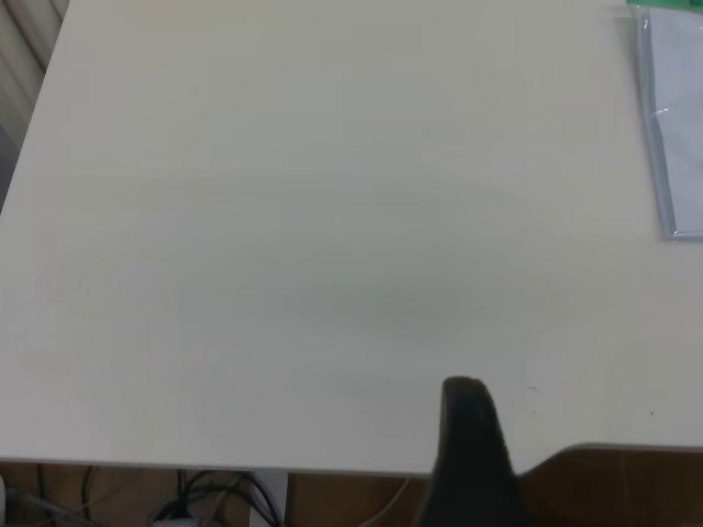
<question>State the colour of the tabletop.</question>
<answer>The tabletop is white.</answer>
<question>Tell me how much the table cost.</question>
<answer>Can't tell from the photo.</answer>
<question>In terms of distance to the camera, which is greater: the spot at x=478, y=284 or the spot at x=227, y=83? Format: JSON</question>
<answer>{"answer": "spot at x=227, y=83"}</answer>
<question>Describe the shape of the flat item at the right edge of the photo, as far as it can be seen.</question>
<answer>Flat and roughly rectangular.</answer>
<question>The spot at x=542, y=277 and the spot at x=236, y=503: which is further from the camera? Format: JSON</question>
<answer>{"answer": "spot at x=236, y=503"}</answer>
